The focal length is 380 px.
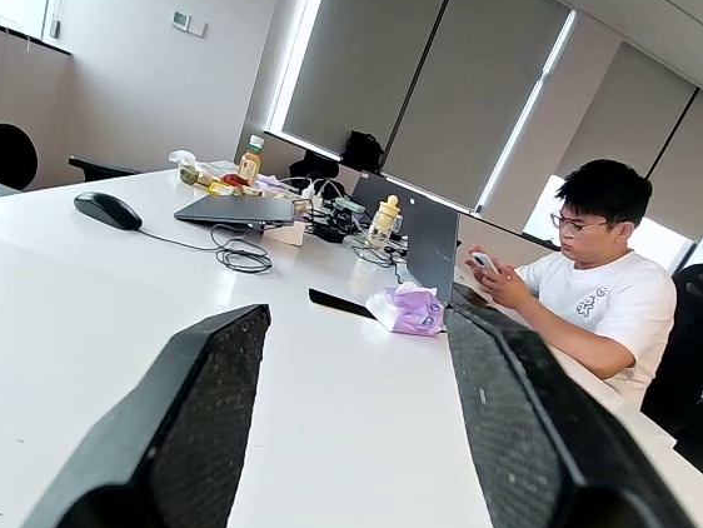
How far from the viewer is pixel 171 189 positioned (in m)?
0.97

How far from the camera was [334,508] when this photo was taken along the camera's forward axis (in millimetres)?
260

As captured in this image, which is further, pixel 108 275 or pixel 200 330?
pixel 108 275

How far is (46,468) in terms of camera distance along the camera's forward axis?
211mm

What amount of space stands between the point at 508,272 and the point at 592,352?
286mm

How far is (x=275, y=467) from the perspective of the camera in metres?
0.28

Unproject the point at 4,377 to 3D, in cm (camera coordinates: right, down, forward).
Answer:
(-24.4, 7.9, 25.9)

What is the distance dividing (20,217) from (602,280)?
125.4 cm

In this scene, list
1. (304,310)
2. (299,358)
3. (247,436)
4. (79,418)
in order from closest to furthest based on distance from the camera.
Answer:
(247,436) → (79,418) → (299,358) → (304,310)

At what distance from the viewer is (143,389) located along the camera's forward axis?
6.1 centimetres

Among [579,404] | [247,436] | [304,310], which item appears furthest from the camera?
[304,310]

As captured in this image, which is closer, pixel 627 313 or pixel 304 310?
pixel 304 310

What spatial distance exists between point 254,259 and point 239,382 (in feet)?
2.11

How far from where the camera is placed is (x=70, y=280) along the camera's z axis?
16.09 inches

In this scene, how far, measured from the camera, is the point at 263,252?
77.0 cm

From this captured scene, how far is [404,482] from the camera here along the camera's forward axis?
31.2 centimetres

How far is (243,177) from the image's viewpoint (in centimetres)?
121.3

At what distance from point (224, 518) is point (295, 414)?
0.936ft

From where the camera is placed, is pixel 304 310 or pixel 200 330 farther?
pixel 304 310

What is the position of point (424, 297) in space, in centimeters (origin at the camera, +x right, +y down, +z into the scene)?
(12.6, 5.8, 65.1)

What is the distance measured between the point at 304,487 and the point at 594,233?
103.4cm

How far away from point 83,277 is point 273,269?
320 mm

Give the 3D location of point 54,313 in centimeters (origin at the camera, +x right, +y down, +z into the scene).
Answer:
(-27.4, 4.6, 34.7)
